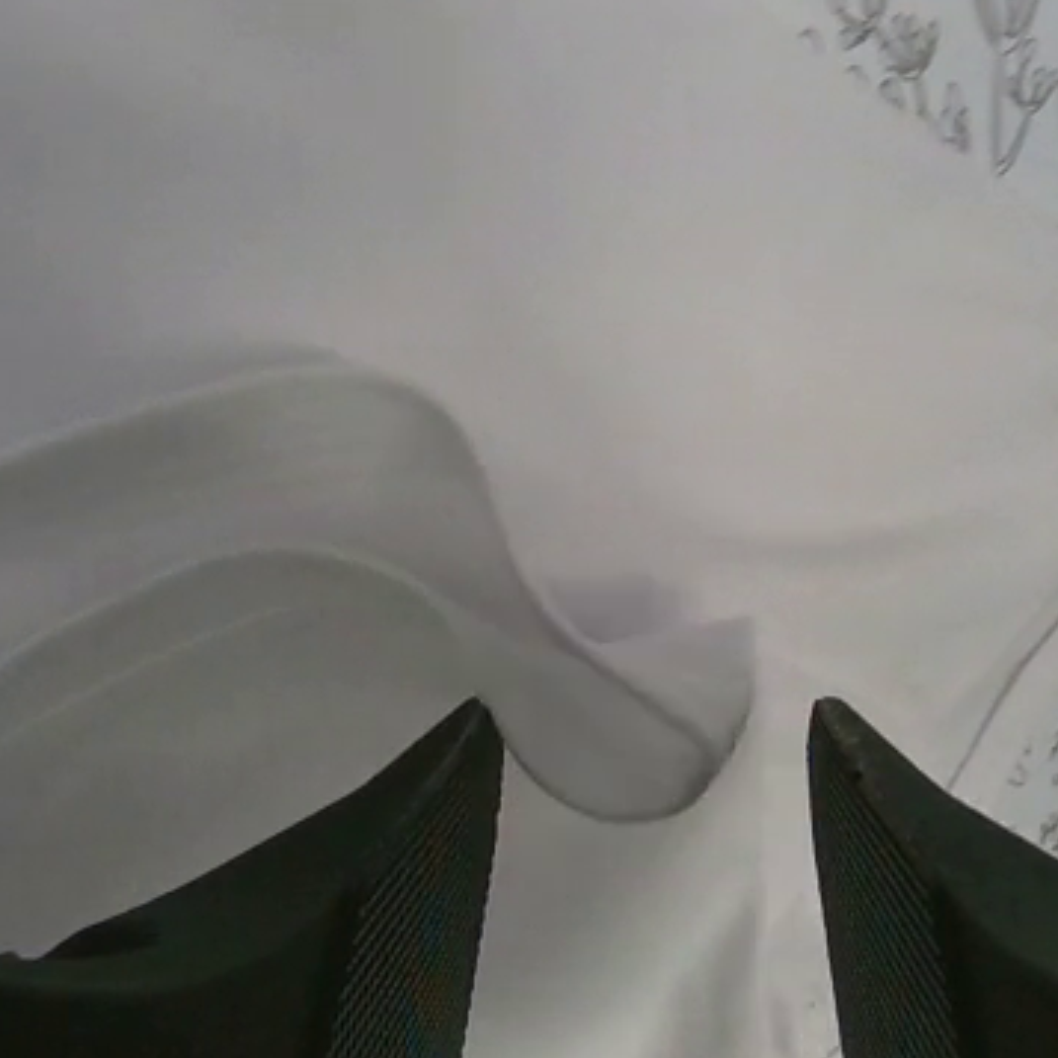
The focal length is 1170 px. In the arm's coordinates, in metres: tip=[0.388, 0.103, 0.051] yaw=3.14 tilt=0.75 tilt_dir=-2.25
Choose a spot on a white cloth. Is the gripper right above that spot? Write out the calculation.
White cloth: at (84, 128)
Where the gripper would land: (548, 645)
Offset right in the image ~ -0.053 m
Offset up in the image ~ 0.072 m
Image right, in the arm's axes = (cos(yaw), sin(yaw)) = (cos(3.14), sin(3.14)) = (-1.000, 0.002)
Image up, in the arm's axes = (-sin(yaw), cos(yaw)) = (-0.002, -1.000)
Move = offset right * image right + offset up * image up = -0.053 * (-1.000, 0.002) + 0.072 * (-0.002, -1.000) = (0.053, -0.072) m
Goal = tip + move = (0.388, 0.103) + (0.053, -0.072) = (0.441, 0.031) m
Length of the move = sqrt(0.053**2 + (-0.072)**2) = 0.089 m
Lined up (within 0.02 m)? 0.089 >= 0.02, so no
